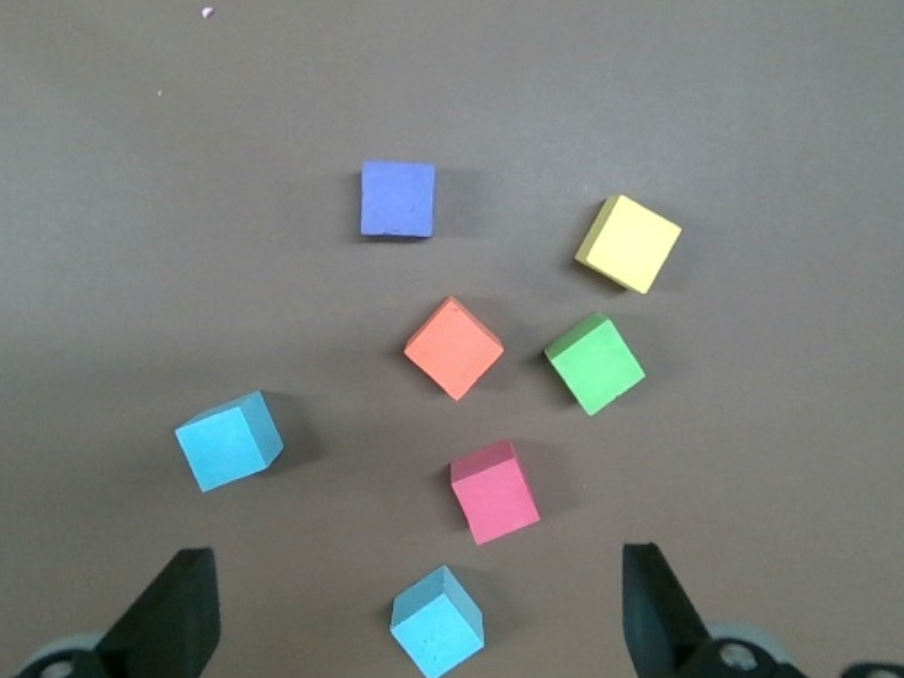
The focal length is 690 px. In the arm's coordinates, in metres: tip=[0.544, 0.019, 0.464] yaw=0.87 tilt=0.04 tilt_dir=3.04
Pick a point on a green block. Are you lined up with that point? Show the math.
Green block: pixel (591, 358)
Where the gripper would land: (460, 335)
Gap right in the image ≈ 0.108 m
Gap up in the image ≈ -0.019 m
Image right, in the arm's axes = (cos(yaw), sin(yaw)) = (cos(0.87), sin(0.87)) = (0.645, 0.764)
Image up, in the arm's axes = (-sin(yaw), cos(yaw)) = (-0.764, 0.645)
Move = gap right * image right + gap up * image up = 0.108 * (0.645, 0.764) + (-0.019) * (-0.764, 0.645) = (0.084, 0.070) m
Target = tip + move = (0.544, 0.019) + (0.084, 0.070) = (0.628, 0.089) m
Length of the move = sqrt(0.084^2 + 0.070^2) = 0.109 m
Lined up (within 0.02 m)? 0.109 >= 0.02, so no
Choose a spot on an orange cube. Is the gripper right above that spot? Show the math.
Orange cube: pixel (452, 346)
Where the gripper would land: (460, 335)
Gap right in the image ≈ -0.007 m
Gap up in the image ≈ -0.009 m
Image right, in the arm's axes = (cos(yaw), sin(yaw)) = (cos(0.87), sin(0.87)) = (0.645, 0.764)
Image up, in the arm's axes = (-sin(yaw), cos(yaw)) = (-0.764, 0.645)
Move = gap right * image right + gap up * image up = -0.007 * (0.645, 0.764) + (-0.009) * (-0.764, 0.645) = (0.002, -0.011) m
Target = tip + move = (0.544, 0.019) + (0.002, -0.011) = (0.546, 0.008) m
Length of the move = sqrt(0.002^2 + (-0.011)^2) = 0.011 m
Lined up (within 0.02 m)? 0.011 < 0.02, so yes
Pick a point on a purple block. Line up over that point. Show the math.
Purple block: pixel (397, 189)
Where the gripper would land: (460, 335)
Gap right in the image ≈ -0.049 m
Gap up in the image ≈ 0.121 m
Image right, in the arm's axes = (cos(yaw), sin(yaw)) = (cos(0.87), sin(0.87)) = (0.645, 0.764)
Image up, in the arm's axes = (-sin(yaw), cos(yaw)) = (-0.764, 0.645)
Move = gap right * image right + gap up * image up = -0.049 * (0.645, 0.764) + 0.121 * (-0.764, 0.645) = (-0.124, 0.041) m
Target = tip + move = (0.544, 0.019) + (-0.124, 0.041) = (0.420, 0.060) m
Length of the move = sqrt((-0.124)^2 + 0.041^2) = 0.131 m
Lined up already (within 0.02 m)? 0.131 >= 0.02, so no
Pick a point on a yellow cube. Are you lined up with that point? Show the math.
Yellow cube: pixel (627, 246)
Where the gripper would land: (460, 335)
Gap right in the image ≈ 0.137 m
Gap up in the image ≈ 0.072 m
Image right, in the arm's axes = (cos(yaw), sin(yaw)) = (cos(0.87), sin(0.87)) = (0.645, 0.764)
Image up, in the arm's axes = (-sin(yaw), cos(yaw)) = (-0.764, 0.645)
Move = gap right * image right + gap up * image up = 0.137 * (0.645, 0.764) + 0.072 * (-0.764, 0.645) = (0.033, 0.151) m
Target = tip + move = (0.544, 0.019) + (0.033, 0.151) = (0.577, 0.170) m
Length of the move = sqrt(0.033^2 + 0.151^2) = 0.155 m
Lined up (within 0.02 m)? 0.155 >= 0.02, so no
